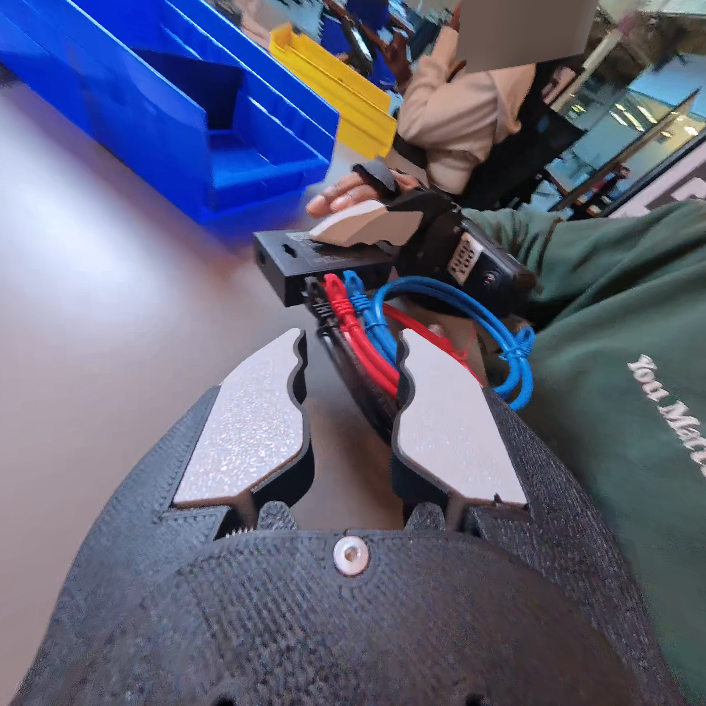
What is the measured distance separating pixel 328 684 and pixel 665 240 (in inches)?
17.28

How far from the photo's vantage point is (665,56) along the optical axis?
159.83 inches

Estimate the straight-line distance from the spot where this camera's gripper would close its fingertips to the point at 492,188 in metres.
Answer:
1.18

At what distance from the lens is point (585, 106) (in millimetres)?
4305

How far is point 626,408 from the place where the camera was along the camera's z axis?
0.830 feet

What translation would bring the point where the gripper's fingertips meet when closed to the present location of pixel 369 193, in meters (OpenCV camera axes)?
(0.013, -0.109, 0.075)

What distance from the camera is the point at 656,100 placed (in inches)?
158.10

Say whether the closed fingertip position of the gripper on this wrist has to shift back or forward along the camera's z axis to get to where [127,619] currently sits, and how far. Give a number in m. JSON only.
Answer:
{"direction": "back", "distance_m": 0.102}

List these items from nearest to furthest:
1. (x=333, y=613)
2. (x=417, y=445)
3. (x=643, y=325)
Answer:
(x=333, y=613), (x=417, y=445), (x=643, y=325)

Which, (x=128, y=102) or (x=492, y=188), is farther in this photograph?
(x=492, y=188)

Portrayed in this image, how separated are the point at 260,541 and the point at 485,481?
0.05 metres

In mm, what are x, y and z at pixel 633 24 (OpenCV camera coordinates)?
(3788, -4434, 4002)

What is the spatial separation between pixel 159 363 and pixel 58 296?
0.08m

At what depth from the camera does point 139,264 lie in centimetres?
23.7

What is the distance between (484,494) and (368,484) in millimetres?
176

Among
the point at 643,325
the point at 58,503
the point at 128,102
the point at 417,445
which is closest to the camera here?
the point at 417,445

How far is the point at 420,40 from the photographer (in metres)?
2.71

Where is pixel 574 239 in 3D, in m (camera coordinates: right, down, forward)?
(0.273, -0.139, 0.364)

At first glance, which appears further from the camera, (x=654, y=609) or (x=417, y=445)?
(x=654, y=609)

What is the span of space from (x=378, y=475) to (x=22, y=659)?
191 millimetres

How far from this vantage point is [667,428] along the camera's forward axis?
0.23 meters

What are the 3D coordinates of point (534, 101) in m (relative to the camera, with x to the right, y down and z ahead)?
(0.540, -0.749, 0.882)

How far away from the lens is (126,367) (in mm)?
192

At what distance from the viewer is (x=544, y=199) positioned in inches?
136.82

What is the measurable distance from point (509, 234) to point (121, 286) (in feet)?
1.44

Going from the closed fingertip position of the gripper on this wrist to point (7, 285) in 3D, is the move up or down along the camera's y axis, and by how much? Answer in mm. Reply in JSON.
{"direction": "up", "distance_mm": 33}

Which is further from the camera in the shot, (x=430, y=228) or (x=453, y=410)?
(x=430, y=228)
